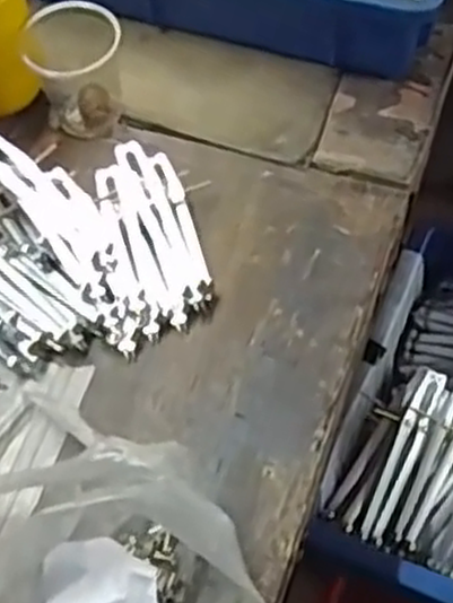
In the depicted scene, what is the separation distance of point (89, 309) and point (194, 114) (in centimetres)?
18.5

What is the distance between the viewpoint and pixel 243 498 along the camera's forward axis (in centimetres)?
47.1

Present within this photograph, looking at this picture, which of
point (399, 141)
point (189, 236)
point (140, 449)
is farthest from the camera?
point (399, 141)

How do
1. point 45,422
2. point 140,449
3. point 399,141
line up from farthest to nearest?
point 399,141 > point 45,422 > point 140,449

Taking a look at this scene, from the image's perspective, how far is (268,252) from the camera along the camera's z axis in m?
0.567

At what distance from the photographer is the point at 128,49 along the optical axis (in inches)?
26.53

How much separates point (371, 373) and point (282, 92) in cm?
21.7

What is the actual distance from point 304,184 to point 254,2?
0.158 metres

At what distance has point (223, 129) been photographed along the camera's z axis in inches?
24.92

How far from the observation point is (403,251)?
26.70 inches

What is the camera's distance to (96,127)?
0.634 metres

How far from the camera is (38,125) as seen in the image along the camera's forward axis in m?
0.650

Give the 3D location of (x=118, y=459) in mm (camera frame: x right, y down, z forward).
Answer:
(-50, 72, 418)

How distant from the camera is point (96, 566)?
17.08 inches

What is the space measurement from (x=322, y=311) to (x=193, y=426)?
4.21 inches

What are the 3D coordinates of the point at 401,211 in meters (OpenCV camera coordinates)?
(0.116, -0.060, 0.587)

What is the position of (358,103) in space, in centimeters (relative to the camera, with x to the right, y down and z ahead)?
(9.7, -14.6, 64.9)

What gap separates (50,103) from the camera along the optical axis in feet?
2.114

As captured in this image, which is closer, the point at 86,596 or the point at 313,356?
the point at 86,596

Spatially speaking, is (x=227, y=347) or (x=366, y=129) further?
(x=366, y=129)

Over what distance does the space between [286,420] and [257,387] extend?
1.07 inches

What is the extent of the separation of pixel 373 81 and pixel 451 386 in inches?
9.55

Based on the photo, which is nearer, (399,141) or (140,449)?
(140,449)
